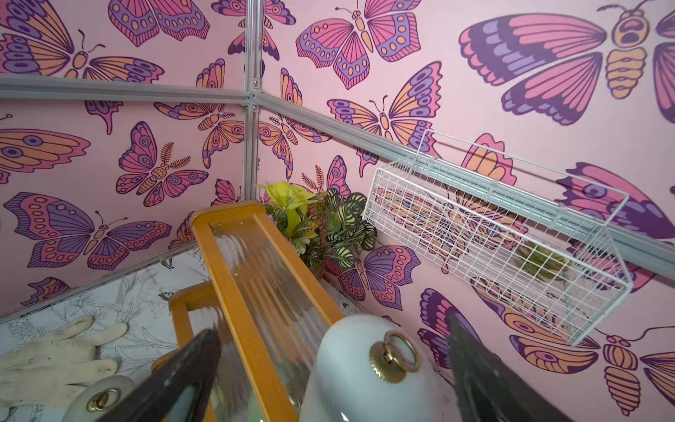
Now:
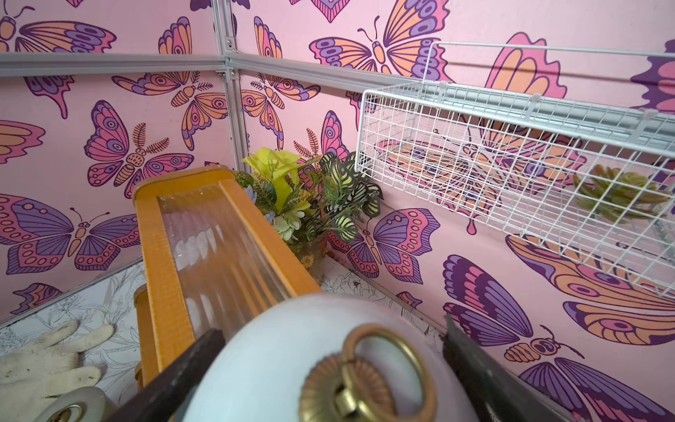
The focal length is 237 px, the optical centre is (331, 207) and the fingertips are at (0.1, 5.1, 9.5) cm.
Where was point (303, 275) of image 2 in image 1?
[327, 299]
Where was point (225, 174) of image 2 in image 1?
[259, 208]
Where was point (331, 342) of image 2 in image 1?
[377, 337]
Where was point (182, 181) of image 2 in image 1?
[227, 212]
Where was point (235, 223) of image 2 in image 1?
[270, 252]
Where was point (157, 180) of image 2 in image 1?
[210, 211]
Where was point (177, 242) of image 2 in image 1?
[229, 263]
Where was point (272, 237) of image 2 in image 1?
[301, 267]
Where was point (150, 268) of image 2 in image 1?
[220, 284]
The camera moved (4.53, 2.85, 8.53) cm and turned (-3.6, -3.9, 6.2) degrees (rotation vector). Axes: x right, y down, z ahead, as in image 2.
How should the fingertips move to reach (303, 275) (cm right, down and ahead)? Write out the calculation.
Match in image 1: (327, 299)
Lens distortion: small
With the camera's turn undone = (327, 299) rotated by (3.6, 3.9, -6.2) degrees = (352, 282)
Shift in x = 352 − 303 = 49 px
Pixels from centre = 352 − 331 = 21 px
Depth = (focal length × move right − pixels from centre × move ahead) ÷ shift = (237 × 4.53 − 21 × 8.53) ÷ 49 = (1073.61 − 179.13) ÷ 49 = 894.48 ÷ 49 = 18.3 cm
Right of the camera ≈ -2.2 cm
Down from the camera ≈ 4.9 cm
Offset = (right, down, depth) − fingertips = (-2.2, 4.9, 18.3) − (0.1, 5.1, 9.5) = (-2.3, -0.2, 8.8) cm
Between the fingers? no
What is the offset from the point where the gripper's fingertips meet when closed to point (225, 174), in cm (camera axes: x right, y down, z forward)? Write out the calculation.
Match in image 1: (259, 208)
Lens distortion: small
With the camera's turn undone = (259, 208) rotated by (3.6, 3.9, -6.2) degrees = (276, 200)
Shift in x = 276 − 225 = 51 px
Pixels from centre = 276 − 331 = -55 px
Depth = (focal length × move right − pixels from centre × move ahead) ÷ shift = (237 × 4.53 − (-55) × 8.53) ÷ 51 = (1073.61 − (-469.15)) ÷ 51 = 1542.76 ÷ 51 = 30.3 cm
Right of the camera ≈ -13.5 cm
Down from the camera ≈ -3.9 cm
Offset = (right, down, depth) − fingertips = (-13.5, -3.9, 30.3) − (0.1, 5.1, 9.5) = (-13.6, -9.0, 20.8) cm
Between the fingers? no
